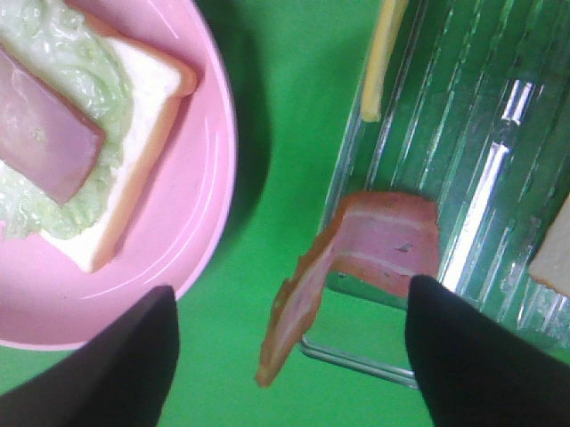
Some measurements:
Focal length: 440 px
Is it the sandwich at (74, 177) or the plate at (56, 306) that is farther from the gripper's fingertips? The plate
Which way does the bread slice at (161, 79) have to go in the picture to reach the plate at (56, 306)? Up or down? Down
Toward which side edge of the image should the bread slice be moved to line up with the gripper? Right
